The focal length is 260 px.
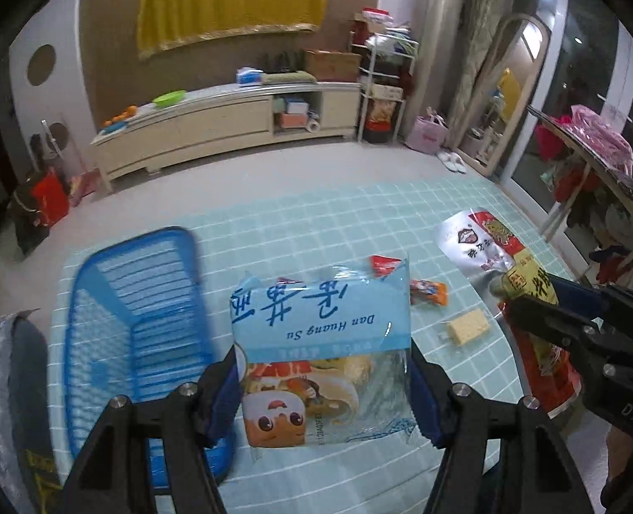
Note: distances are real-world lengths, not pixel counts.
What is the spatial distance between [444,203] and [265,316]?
1.932 ft

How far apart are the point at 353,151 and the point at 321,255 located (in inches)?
51.31

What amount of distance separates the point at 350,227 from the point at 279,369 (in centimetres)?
41.0

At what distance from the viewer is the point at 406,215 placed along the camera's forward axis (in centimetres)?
51.7

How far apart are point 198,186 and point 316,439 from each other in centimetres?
137.2

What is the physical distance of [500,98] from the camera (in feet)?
5.394

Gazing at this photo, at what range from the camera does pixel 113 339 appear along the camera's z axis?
243 millimetres

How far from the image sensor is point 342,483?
216 millimetres

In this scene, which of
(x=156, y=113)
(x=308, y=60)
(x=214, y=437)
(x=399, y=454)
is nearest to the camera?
(x=214, y=437)

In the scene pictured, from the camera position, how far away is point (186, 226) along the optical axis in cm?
45.6

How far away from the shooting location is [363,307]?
0.097m

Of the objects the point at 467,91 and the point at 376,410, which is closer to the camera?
the point at 376,410

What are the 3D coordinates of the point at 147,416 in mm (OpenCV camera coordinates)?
(-56, 51, 59)

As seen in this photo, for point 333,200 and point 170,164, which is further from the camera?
point 170,164

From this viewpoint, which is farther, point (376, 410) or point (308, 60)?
point (308, 60)

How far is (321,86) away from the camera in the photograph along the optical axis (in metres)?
1.278

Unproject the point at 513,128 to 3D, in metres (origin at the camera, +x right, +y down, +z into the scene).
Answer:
(1.350, -0.923, 1.241)

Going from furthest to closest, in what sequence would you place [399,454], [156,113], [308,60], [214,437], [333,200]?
1. [308,60]
2. [156,113]
3. [333,200]
4. [399,454]
5. [214,437]

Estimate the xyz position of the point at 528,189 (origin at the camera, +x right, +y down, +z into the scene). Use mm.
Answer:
(1521, -518, 1358)

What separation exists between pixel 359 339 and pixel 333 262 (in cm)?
33.4

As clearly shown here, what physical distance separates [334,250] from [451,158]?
1.660 m

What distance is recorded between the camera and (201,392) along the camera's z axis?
0.073 metres

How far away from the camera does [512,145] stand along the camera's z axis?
1352 mm
